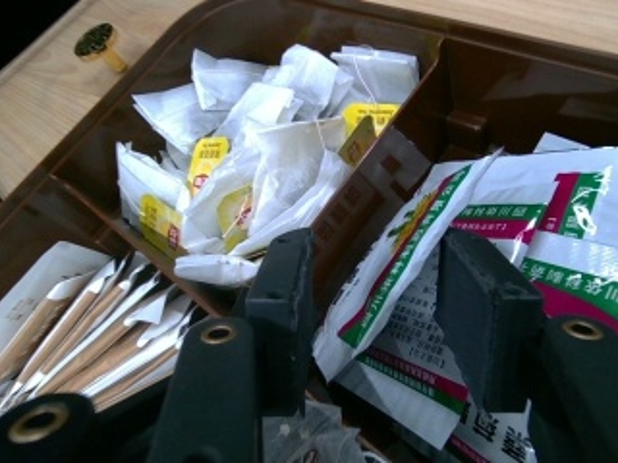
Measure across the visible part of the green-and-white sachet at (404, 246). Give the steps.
True size ≈ 9.6 cm
Edge pixels: (321, 369), (461, 163)
Apparent size = sqrt((461 - 321)^2 + (369 - 163)^2) = 249 px
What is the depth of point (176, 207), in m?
0.173
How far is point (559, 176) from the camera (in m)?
0.131
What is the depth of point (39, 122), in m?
0.309
